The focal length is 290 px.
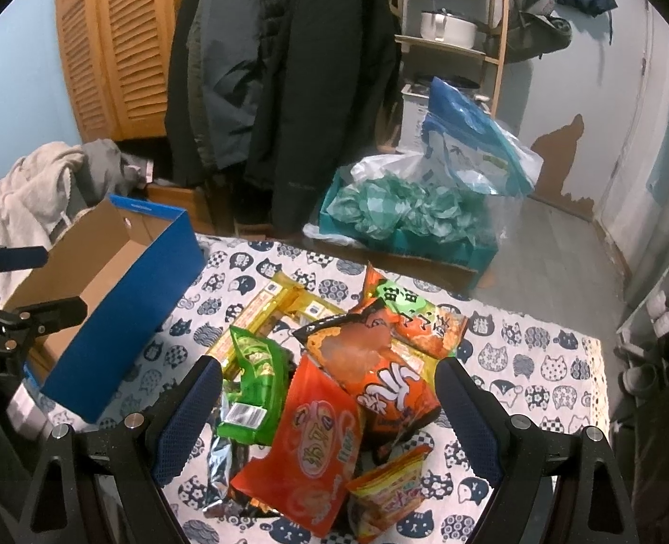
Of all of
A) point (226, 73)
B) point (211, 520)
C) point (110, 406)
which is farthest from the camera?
point (226, 73)

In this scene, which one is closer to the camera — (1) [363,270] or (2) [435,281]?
(1) [363,270]

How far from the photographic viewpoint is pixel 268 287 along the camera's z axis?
1.206ft

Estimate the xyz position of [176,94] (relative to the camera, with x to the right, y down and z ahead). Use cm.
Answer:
(-39.1, -45.0, 55.9)

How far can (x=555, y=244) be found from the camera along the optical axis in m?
1.121

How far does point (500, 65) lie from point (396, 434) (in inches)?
30.26

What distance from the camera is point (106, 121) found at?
744mm

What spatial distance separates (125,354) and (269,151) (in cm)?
53.2

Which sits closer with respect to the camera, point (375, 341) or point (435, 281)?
point (375, 341)

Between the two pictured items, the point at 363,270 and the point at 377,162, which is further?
the point at 377,162

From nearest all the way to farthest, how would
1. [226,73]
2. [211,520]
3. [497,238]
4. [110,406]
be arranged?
1. [211,520]
2. [110,406]
3. [497,238]
4. [226,73]

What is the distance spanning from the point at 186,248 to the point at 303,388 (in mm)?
270

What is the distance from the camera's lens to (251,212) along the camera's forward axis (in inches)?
36.65

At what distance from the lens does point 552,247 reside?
1.107 metres

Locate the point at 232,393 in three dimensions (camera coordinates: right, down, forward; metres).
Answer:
(-0.109, 0.129, 0.280)

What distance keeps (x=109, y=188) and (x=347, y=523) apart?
1.069 metres

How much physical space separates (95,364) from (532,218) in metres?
1.699

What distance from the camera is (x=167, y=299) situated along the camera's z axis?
0.370m

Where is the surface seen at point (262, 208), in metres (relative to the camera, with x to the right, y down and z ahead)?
(-0.228, -0.204, 0.906)

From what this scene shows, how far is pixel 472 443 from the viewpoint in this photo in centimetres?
7.2

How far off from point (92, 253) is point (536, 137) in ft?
5.942

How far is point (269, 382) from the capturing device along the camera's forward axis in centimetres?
25.4

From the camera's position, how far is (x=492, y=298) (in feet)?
3.001
